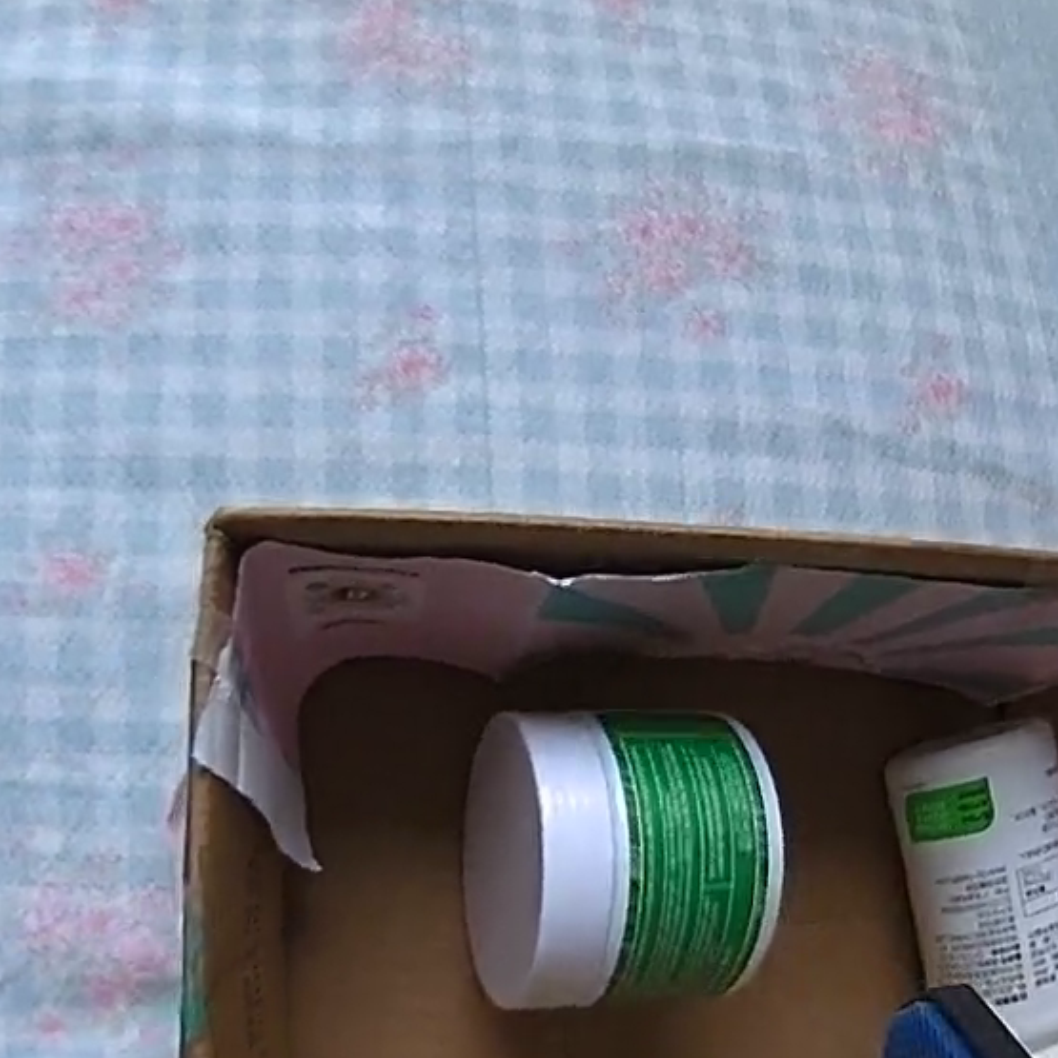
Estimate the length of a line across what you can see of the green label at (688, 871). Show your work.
Real size ≈ 6.1 cm
Endpoints: (684, 715), (692, 993)
Apparent size = sqrt((692 - 684)^2 + (993 - 715)^2) = 278 px
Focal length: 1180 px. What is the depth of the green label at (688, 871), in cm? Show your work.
Distance = focal length * real size / apparent size = 1180 * 6.1 / 278 = 25.9 cm
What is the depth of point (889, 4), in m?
0.356
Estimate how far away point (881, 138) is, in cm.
34.5
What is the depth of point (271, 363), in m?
0.319
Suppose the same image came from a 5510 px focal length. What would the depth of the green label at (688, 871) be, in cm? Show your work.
Distance = focal length * real size / apparent size = 5510 * 6.1 / 278 = 120.9 cm
